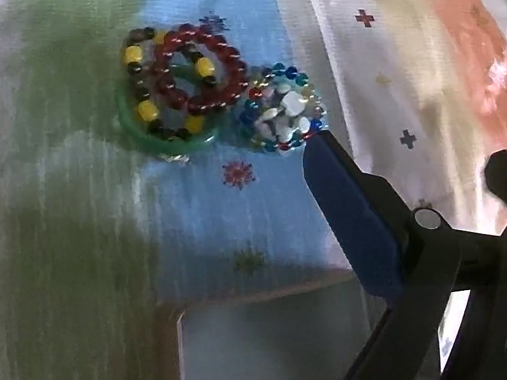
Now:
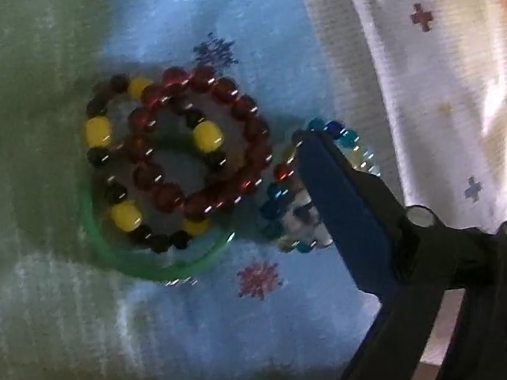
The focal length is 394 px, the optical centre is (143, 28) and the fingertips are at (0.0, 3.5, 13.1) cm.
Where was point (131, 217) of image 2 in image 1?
[150, 111]
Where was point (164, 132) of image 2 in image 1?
[176, 62]
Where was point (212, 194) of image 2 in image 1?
[207, 100]
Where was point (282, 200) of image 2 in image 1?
[254, 112]
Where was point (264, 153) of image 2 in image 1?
[242, 81]
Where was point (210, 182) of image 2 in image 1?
[205, 92]
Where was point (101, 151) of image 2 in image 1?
[134, 65]
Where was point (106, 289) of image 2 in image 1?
[127, 163]
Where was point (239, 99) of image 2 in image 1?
[227, 48]
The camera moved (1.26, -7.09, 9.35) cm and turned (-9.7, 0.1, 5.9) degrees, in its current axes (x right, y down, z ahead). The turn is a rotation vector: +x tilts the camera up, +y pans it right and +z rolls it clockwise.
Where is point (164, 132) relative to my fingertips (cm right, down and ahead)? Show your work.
Same point in image 1: (176, 62)
Lens distortion: small
Without the rotation = (176, 62) rotated by (9.7, -0.1, -5.9) degrees = (175, -8)
Disparity in y = -8 - 132 = -140 px
Pixels from centre = -8 - 28 = -36 px
Depth = (focal length · move down - pixels from centre · move ahead) / disparity = (394 · (-7.09) - (-36) · 9.35) / (-140) = (-2793.46 - (-336.6)) / (-140) = -2456.86 / (-140) = 17.5 cm
Right of the camera = (x - centre x) · depth / focal length = (164 - 143) · 17.5 / 394 = 0.9 cm
Down from the camera = (y - centre y) · depth / focal length = (132 - 28) · 17.5 / 394 = 4.6 cm
Offset = (right, down, depth) - fingertips = (0.9, 4.6, 17.5) - (0.0, 3.5, 13.1) = (0.9, 1.1, 4.4) cm
Would closing now pinch that exact spot? no
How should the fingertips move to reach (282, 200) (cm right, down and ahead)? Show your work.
Same point in image 1: (254, 112)
Lens distortion: too large to triangulate
Depth ≈ 14.9 cm
Right of the camera ≈ 5.9 cm
Down from the camera ≈ 7.3 cm
Offset = (right, down, depth) - fingertips = (5.9, 7.3, 14.9) - (0.0, 3.5, 13.1) = (5.9, 3.8, 1.8) cm
Would closing now pinch that exact spot? no
